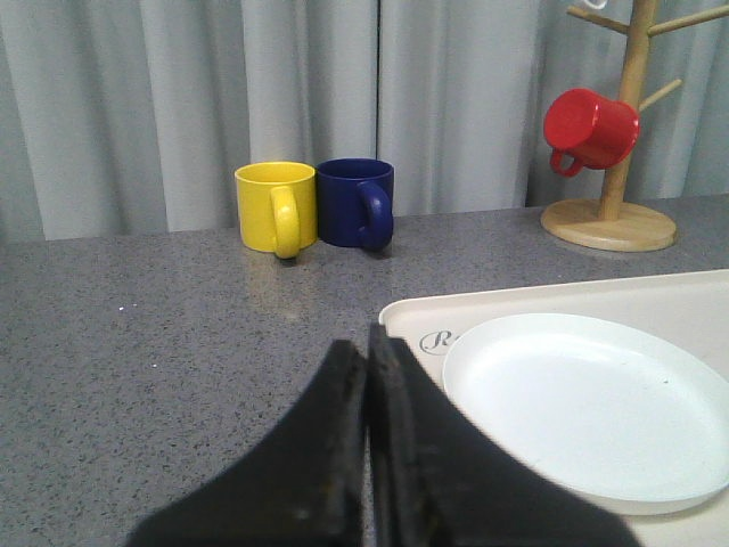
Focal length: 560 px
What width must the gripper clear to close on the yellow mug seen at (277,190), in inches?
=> Just about 3.2 inches.
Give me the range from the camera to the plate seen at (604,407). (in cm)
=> 37.5 centimetres, roughly.
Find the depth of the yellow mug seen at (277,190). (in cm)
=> Roughly 57.9 centimetres.
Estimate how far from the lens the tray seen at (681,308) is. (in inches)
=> The camera is 19.5 inches from the tray seen at (681,308).
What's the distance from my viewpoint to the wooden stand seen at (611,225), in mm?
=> 653 millimetres, roughly.
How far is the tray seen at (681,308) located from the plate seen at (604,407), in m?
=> Best guess: 0.176 metres.
